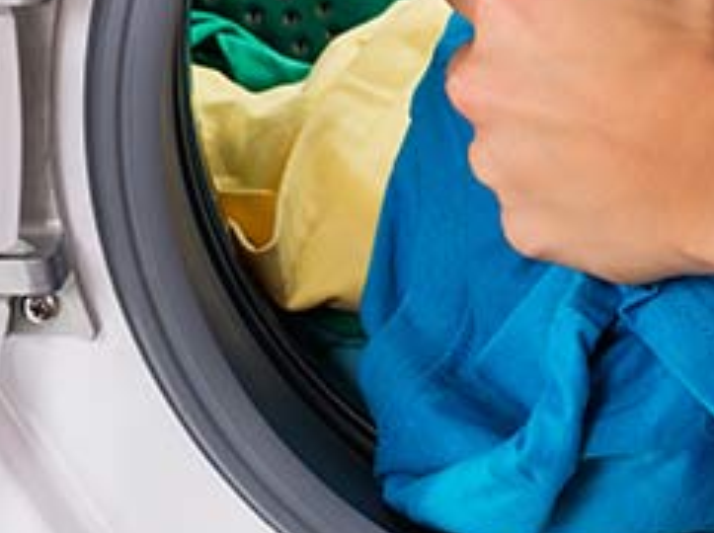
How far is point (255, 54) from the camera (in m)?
1.255
